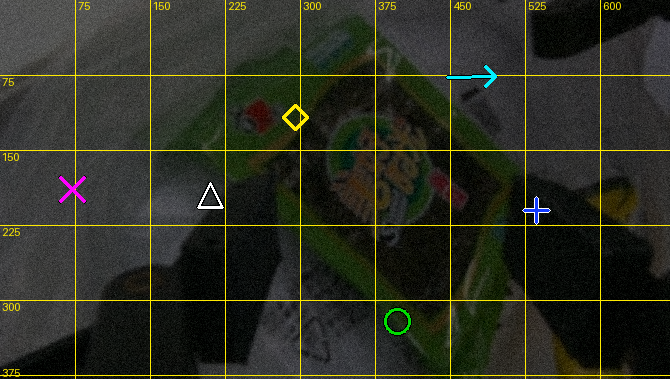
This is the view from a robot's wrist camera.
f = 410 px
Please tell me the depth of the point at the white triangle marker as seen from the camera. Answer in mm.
Roughly 158 millimetres.
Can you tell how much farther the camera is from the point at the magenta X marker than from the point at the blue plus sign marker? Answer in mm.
Roughly 55 millimetres.
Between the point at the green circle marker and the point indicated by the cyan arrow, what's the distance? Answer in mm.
Roughly 163 millimetres.
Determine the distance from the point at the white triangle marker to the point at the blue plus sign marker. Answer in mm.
Roughly 115 millimetres.
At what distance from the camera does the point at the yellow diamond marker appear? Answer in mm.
Roughly 162 millimetres.
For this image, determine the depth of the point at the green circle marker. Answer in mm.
Roughly 147 millimetres.
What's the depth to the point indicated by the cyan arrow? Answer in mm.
Roughly 238 millimetres.
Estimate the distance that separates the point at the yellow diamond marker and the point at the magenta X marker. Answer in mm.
Roughly 82 millimetres.
